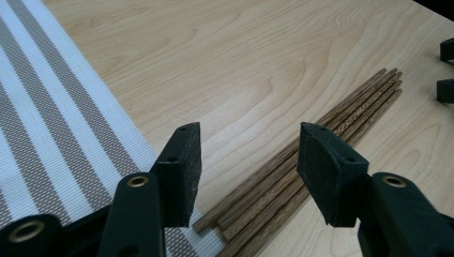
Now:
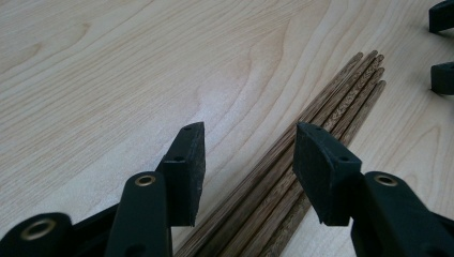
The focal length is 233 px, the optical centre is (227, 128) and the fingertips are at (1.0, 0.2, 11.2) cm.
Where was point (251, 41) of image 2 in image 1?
[305, 52]
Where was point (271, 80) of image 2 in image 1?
[315, 84]
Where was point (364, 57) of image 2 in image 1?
[387, 72]
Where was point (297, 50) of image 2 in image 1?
[338, 62]
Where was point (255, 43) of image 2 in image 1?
[308, 54]
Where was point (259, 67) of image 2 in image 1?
[310, 71]
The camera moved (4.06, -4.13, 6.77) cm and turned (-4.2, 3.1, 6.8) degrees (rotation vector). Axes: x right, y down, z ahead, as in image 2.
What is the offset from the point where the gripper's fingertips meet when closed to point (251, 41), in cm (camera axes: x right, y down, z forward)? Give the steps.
Same point in image 1: (305, 52)
Lens distortion: small
With the camera's turn undone = (305, 52) rotated by (4.2, -3.1, -6.8) degrees = (283, 26)
Shift in x = 283 − 251 = 32 px
Pixels from centre = 283 − 227 = 56 px
Depth = (focal length × move right − pixels from centre × move ahead) ÷ shift = (233 × 4.06 − 56 × 6.77) ÷ 32 = (945.98 − 379.12) ÷ 32 = 566.86 ÷ 32 = 17.7 cm
Right of the camera = (x − centre x) × depth ÷ focal length = (251 − 227) × 17.7 ÷ 233 = 1.8 cm
Down from the camera = (y − centre y) × depth ÷ focal length = (41 − 128) × 17.7 ÷ 233 = -6.6 cm
From the fingertips = (right, down, depth) − fingertips = (1.8, -6.6, 17.7) − (1.0, 0.2, 11.2) = (0.8, -6.8, 6.5) cm
Would the fingertips close on that exact spot? no
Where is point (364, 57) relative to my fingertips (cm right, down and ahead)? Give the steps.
Same point in image 1: (387, 72)
Lens distortion: small
With the camera's turn undone = (387, 72) rotated by (4.2, -3.1, -6.8) degrees = (364, 38)
Shift in y = 38 − 57 = -19 px
Pixels from centre = 38 − 128 = -90 px
Depth = (focal length × move down − pixels from centre × move ahead) ÷ shift = (233 × (-4.13) − (-90) × 6.77) ÷ (-19) = (-962.29 − (-609.3)) ÷ (-19) = -352.99 ÷ (-19) = 18.6 cm
Right of the camera ≈ 11.1 cm
Down from the camera ≈ -5.8 cm
From the fingertips = (right, down, depth) − fingertips = (11.1, -5.8, 18.6) − (1.0, 0.2, 11.2) = (10.1, -6.0, 7.4) cm
Would the fingertips close on that exact spot? no
